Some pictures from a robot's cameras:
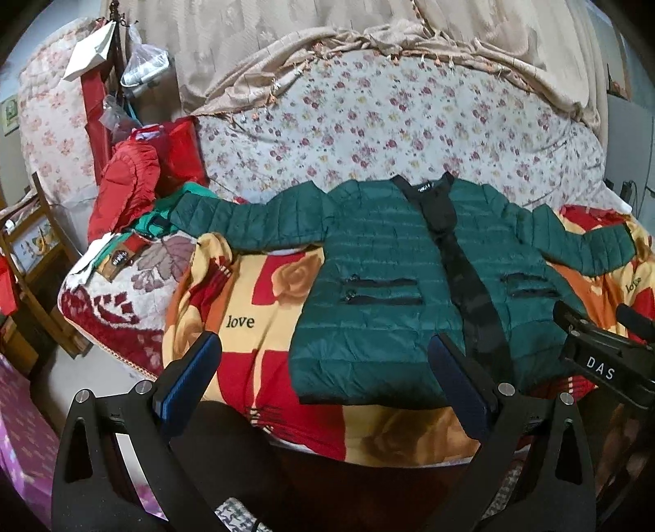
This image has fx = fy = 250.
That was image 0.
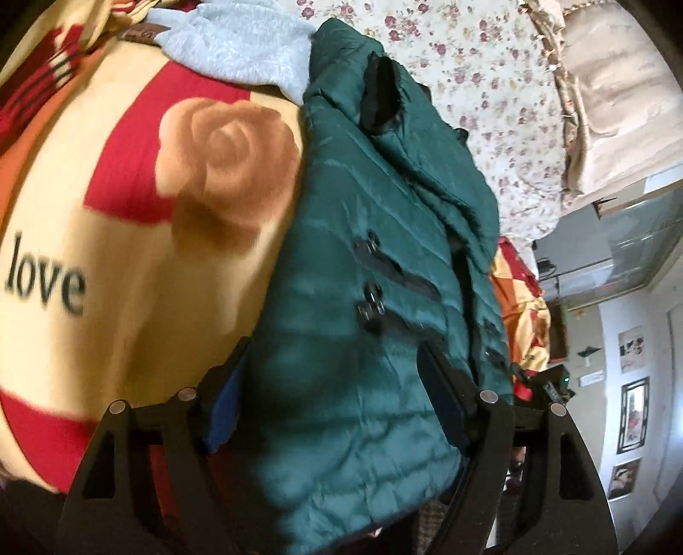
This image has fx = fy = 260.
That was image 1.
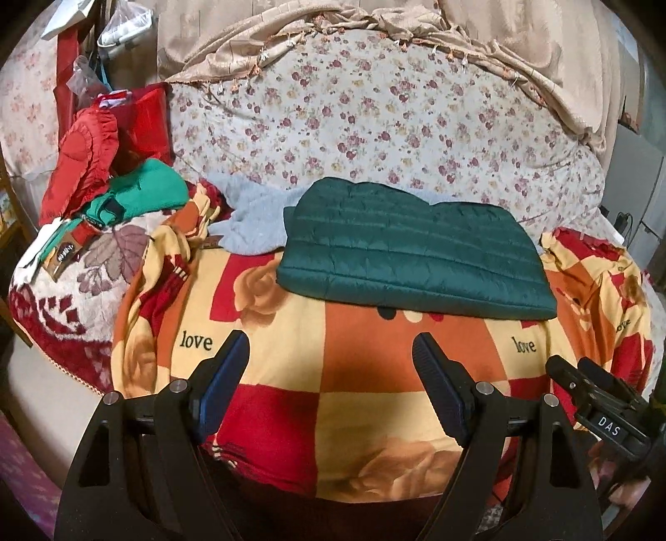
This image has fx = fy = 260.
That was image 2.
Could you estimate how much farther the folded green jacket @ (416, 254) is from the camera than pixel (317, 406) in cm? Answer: Looks like 7.4 cm.
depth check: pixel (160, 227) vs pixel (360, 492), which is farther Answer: Pixel (160, 227) lies farther out.
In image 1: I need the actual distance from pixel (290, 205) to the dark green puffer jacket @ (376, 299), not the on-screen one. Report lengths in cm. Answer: Approximately 7.4 cm.
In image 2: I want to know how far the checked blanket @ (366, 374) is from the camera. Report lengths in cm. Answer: It's about 28.6 cm away.
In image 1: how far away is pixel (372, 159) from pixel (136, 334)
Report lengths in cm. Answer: roughly 19.8 cm
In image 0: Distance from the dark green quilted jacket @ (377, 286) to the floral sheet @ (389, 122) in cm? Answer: Best guess: 51.3 cm.
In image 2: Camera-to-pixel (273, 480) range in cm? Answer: Approximately 22.9 cm.
